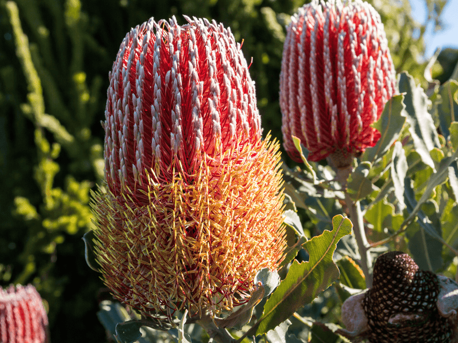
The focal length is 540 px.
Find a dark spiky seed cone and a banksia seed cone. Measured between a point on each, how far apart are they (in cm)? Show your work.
Dark spiky seed cone: pixel (404, 312), depth ≈ 28.2 cm
Banksia seed cone: pixel (185, 174), depth ≈ 26.1 cm
Gap across the image ≈ 13.3 cm
Depth gap = 28.2 − 26.1 = 2.1 cm
Total distance = √(gap across the image² + depth gap²) = √(13.3² + 2.1²) = 13.5 cm
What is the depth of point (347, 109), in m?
0.345
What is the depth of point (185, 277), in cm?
27.0
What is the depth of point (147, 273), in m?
0.270
